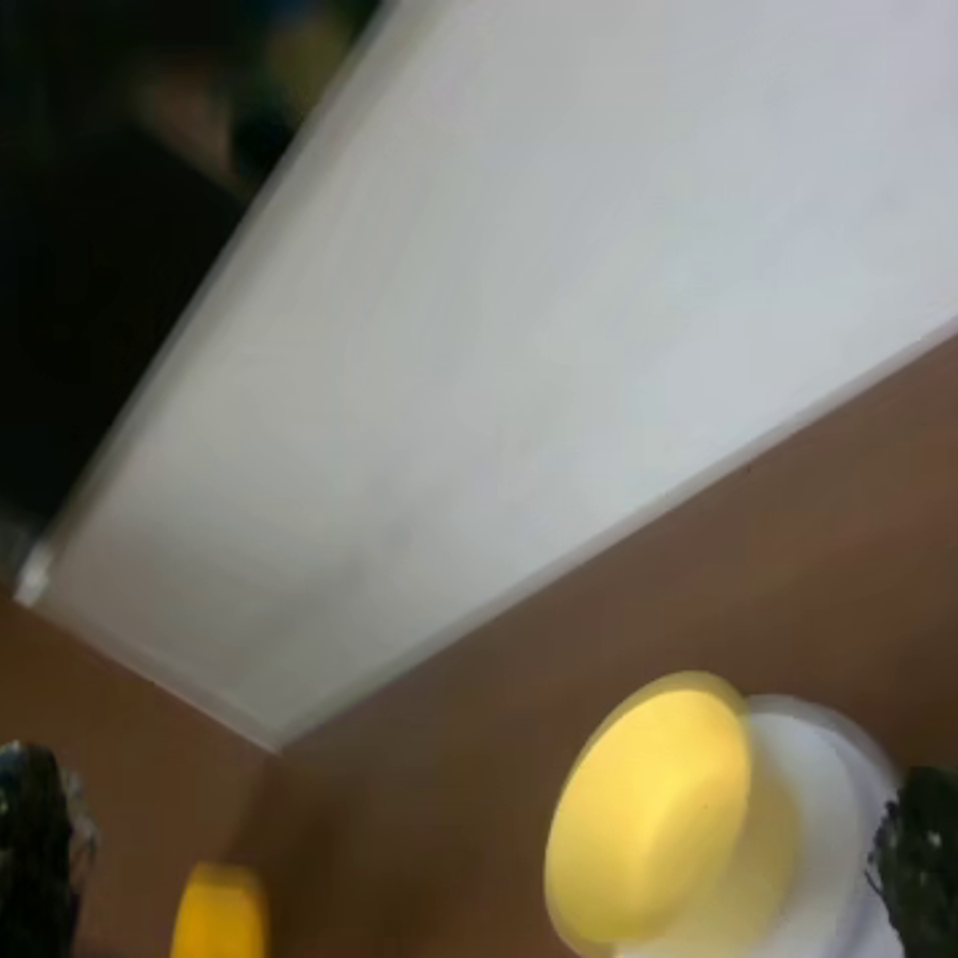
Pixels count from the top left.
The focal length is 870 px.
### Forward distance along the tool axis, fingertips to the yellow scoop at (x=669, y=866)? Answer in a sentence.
Along where the gripper points, the separation between its tips and the yellow scoop at (x=669, y=866) is 21.0 centimetres.

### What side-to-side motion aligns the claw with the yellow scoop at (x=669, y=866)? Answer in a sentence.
Relative to the jaws, the side-to-side position of the yellow scoop at (x=669, y=866) is 8.1 centimetres to the right.

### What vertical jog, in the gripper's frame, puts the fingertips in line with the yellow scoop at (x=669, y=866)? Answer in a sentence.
In tool coordinates, the vertical delta from the gripper's pointing axis to the yellow scoop at (x=669, y=866) is 25.1 centimetres down.

